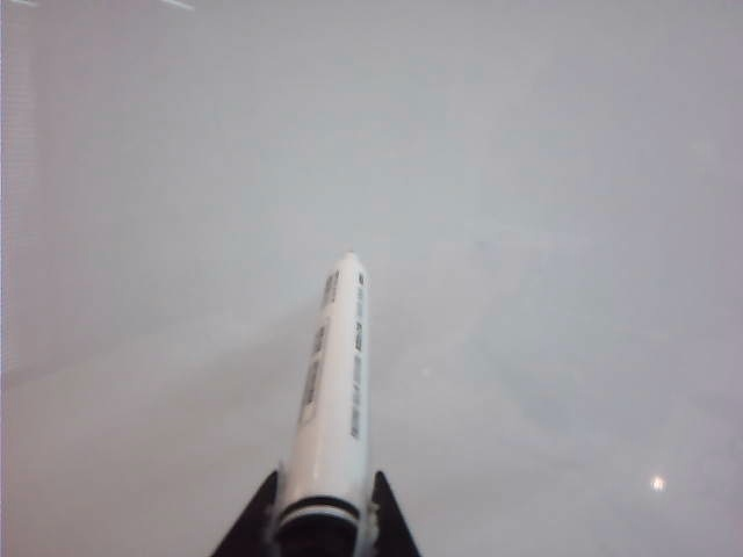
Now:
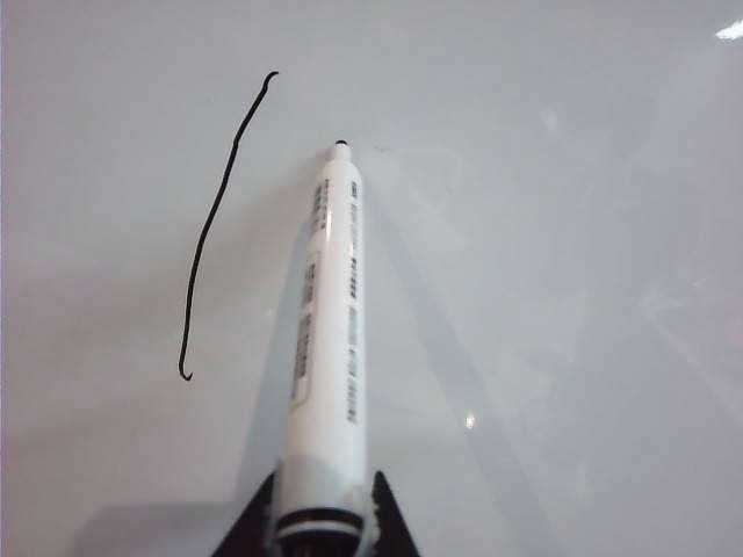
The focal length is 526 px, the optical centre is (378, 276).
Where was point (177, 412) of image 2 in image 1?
hidden
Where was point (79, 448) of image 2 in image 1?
hidden
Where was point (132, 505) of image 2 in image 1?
hidden
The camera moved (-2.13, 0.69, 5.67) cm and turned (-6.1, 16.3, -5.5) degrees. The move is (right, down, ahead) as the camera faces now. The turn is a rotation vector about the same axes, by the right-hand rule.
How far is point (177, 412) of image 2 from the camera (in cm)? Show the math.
Same point in image 1: hidden, so can't triangulate
Depth by eye ~ 23.1 cm
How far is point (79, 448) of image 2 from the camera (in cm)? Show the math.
Same point in image 1: hidden, so can't triangulate
Depth by eye ~ 25.0 cm
